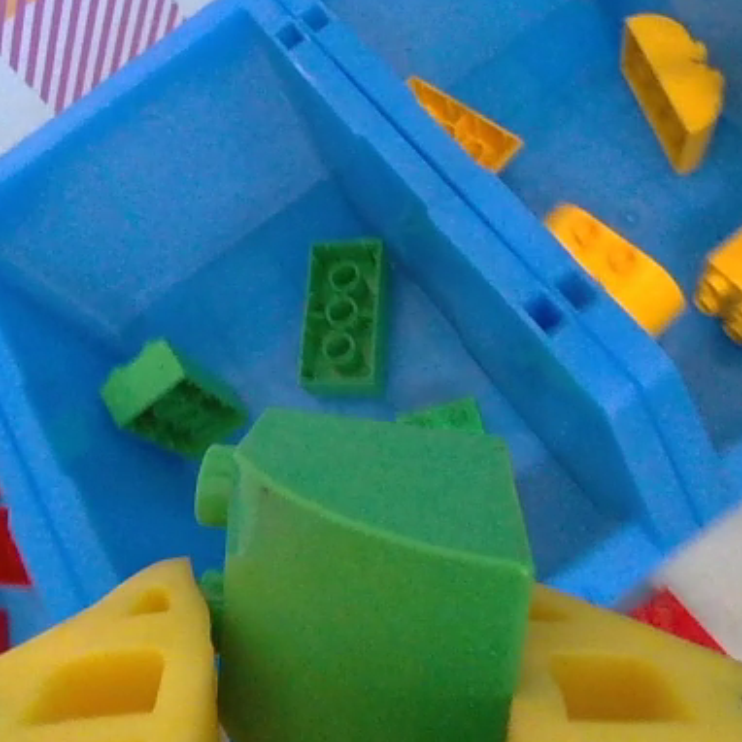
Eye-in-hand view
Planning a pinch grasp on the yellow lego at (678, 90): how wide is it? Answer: It's about 0.035 metres across.
